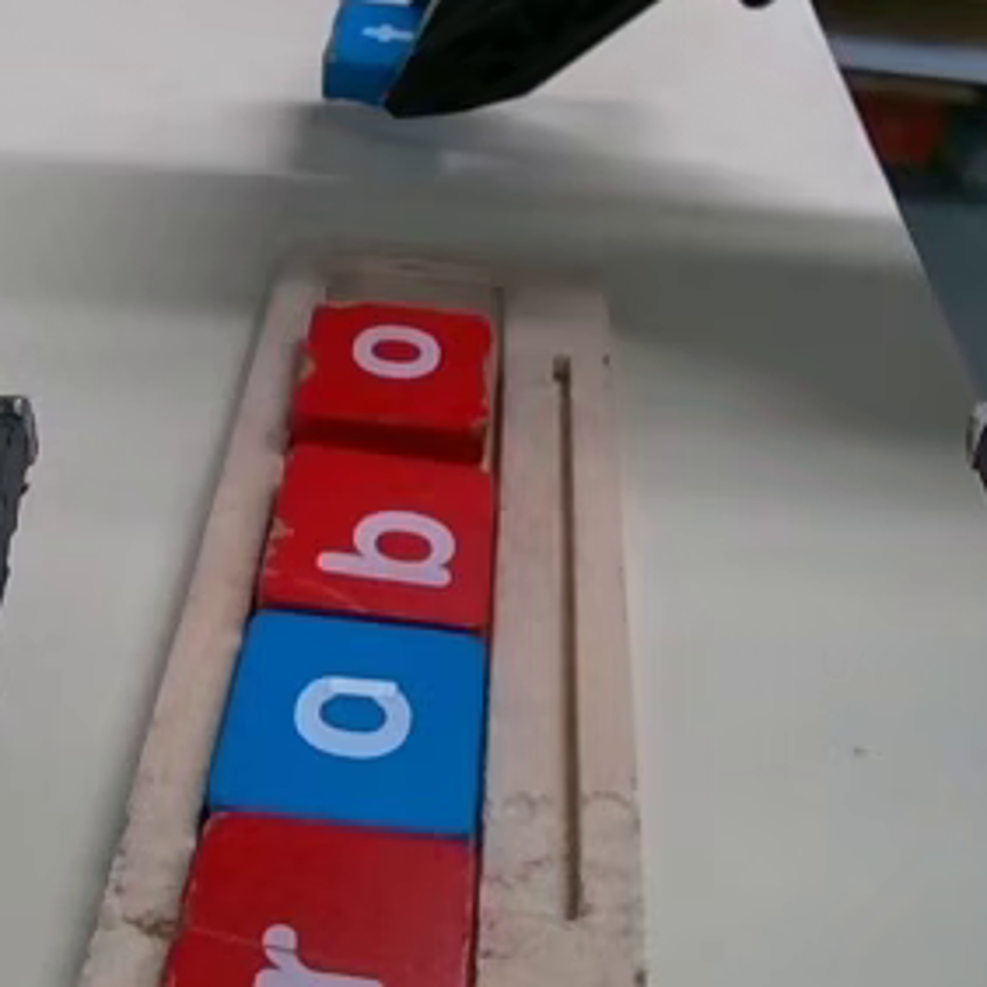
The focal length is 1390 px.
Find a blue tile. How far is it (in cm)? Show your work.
Location: (358, 719)
Opposite edges: (227, 709), (481, 736)
Size in pixels = √((481 - 227)² + (736 - 709)²) = 255 px
True size ≈ 3.1 cm
Distance = focal length × true size / size in pixels = 1390 × 3.1 / 255 = 16.9 cm
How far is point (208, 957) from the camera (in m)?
0.143
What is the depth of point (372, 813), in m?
0.158
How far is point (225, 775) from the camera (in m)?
0.161
